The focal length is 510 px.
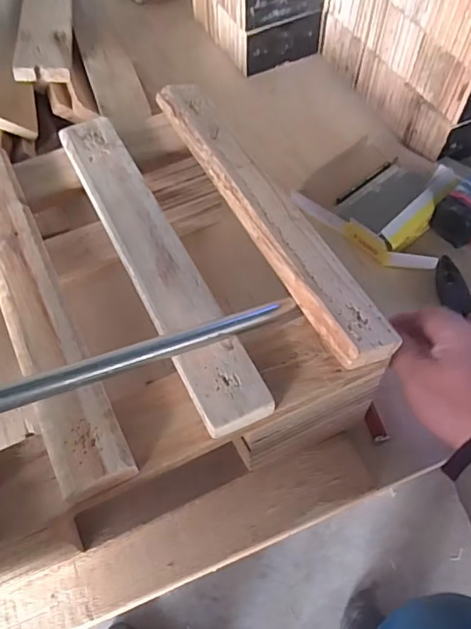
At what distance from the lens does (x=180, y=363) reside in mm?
361

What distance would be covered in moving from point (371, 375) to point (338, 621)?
0.757m

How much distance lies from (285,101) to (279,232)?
0.422m

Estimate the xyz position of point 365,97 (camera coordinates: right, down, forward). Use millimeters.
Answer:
(179, -295, 762)

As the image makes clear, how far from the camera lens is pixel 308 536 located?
1048 millimetres

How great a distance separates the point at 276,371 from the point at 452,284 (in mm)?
289

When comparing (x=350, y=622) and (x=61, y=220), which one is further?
(x=350, y=622)

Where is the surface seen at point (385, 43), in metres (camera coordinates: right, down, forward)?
(0.185, -0.332, 0.696)

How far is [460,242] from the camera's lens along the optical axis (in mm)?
593

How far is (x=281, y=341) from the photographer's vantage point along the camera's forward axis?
0.389 meters

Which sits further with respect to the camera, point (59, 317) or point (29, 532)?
point (59, 317)

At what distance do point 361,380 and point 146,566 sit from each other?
0.234 meters

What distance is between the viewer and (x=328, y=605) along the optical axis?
0.934 metres

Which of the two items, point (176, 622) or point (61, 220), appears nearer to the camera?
point (61, 220)

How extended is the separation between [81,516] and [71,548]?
0.036 metres

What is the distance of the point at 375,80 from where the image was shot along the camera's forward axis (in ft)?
2.415

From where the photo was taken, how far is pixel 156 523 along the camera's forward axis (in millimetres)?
413

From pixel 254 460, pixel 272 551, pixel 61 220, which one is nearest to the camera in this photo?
pixel 254 460

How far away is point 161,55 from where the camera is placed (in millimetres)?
834

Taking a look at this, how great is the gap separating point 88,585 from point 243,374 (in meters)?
0.224

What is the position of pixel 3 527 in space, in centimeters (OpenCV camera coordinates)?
(-15.1, 13.8, 30.8)

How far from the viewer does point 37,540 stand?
33.3 cm

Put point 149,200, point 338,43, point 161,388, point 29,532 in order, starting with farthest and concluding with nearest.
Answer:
point 338,43 > point 149,200 > point 161,388 > point 29,532
